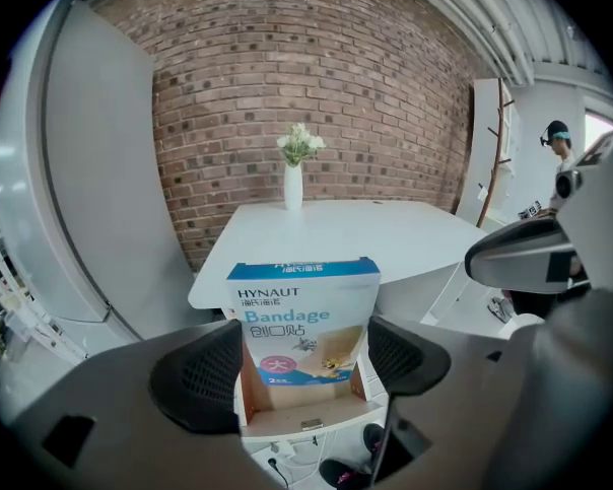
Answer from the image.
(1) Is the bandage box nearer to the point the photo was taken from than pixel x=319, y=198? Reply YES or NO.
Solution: YES
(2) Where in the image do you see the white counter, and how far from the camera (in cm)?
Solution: x=369, y=237, 44 centimetres
